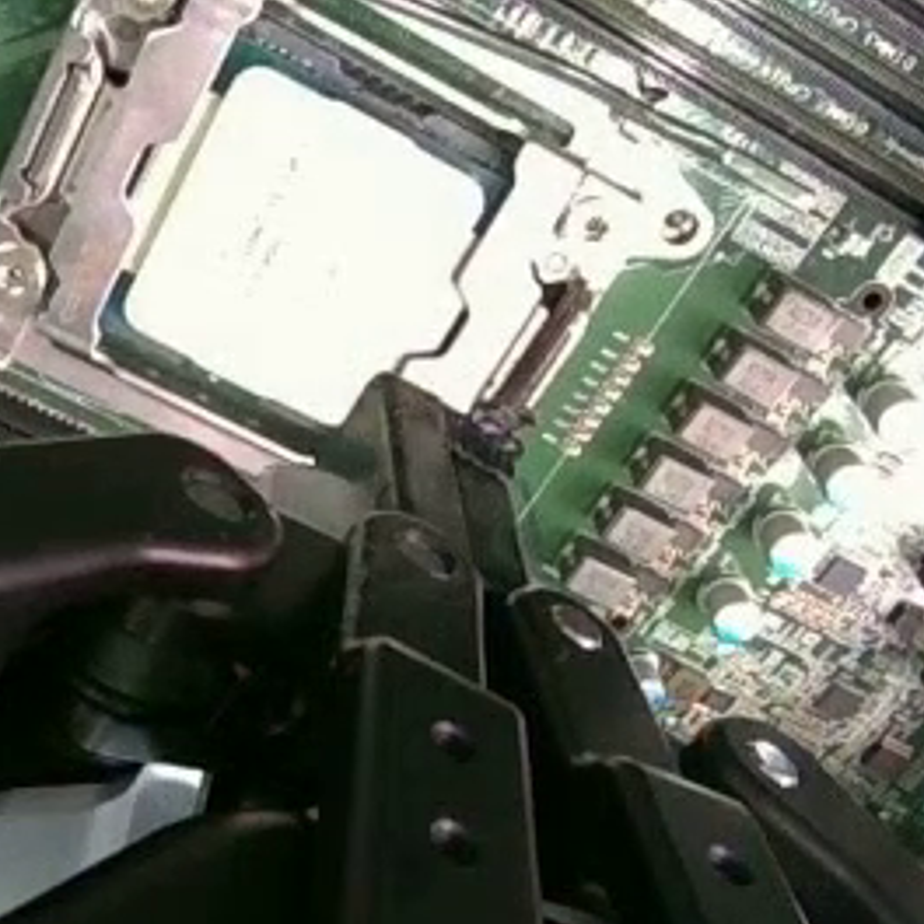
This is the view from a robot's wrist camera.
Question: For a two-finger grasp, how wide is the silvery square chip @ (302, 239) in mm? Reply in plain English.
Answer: The width of the silvery square chip @ (302, 239) is 44 millimetres.

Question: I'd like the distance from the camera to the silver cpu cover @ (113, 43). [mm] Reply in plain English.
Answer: Looking through the camera, the silver cpu cover @ (113, 43) is about 185 millimetres away.

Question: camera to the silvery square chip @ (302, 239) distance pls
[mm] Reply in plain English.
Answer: Relative to the camera, the silvery square chip @ (302, 239) sits at a depth of 193 millimetres.

